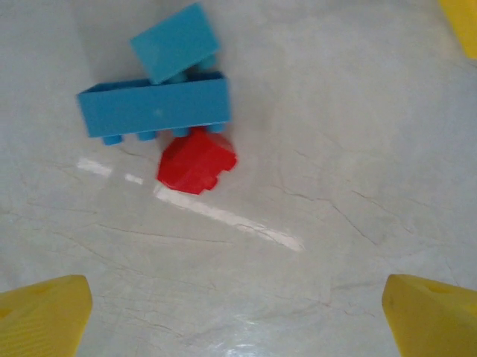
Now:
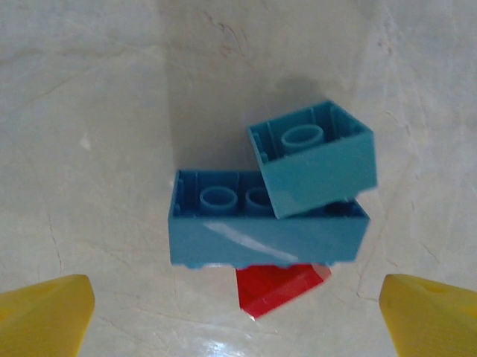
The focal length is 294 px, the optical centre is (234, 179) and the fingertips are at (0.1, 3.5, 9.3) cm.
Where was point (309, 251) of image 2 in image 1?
[192, 114]
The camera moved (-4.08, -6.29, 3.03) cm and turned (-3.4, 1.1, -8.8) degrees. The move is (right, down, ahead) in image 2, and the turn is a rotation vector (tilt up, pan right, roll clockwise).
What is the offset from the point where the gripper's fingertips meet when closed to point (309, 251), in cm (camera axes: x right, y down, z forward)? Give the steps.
Match in image 1: (192, 114)
Lens distortion: small
Without the rotation = (192, 114) rotated by (3.4, -1.1, 8.8) degrees = (198, 89)
Shift in y = 89 - 251 = -162 px
Pixels from centre = 89 - 179 = -90 px
Depth = (focal length * move down - pixels from centre * move ahead) / shift = (294 * (-6.29) - (-90) * 3.03) / (-162) = (-1849.26 - (-272.7)) / (-162) = -1576.56 / (-162) = 9.7 cm
Right of the camera = (x - centre x) * depth / focal length = (309 - 234) * 9.7 / 294 = 2.5 cm
Down from the camera = (y - centre y) * depth / focal length = (251 - 179) * 9.7 / 294 = 2.4 cm
Offset = (right, down, depth) - fingertips = (2.5, 2.4, 9.7) - (0.1, 3.5, 9.3) = (2.4, -1.1, 0.4) cm
Between the fingers? maybe
